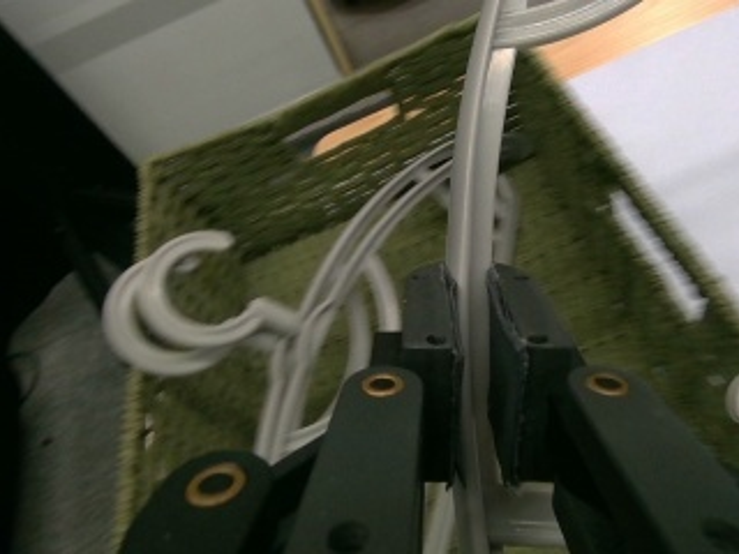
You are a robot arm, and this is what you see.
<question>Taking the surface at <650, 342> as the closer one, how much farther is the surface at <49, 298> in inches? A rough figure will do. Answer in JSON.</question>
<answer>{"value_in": 45}</answer>
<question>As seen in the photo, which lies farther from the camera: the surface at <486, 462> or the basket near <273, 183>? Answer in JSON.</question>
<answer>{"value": "basket near <273, 183>"}</answer>
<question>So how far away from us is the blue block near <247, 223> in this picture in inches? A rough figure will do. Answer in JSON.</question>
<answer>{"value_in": null}</answer>
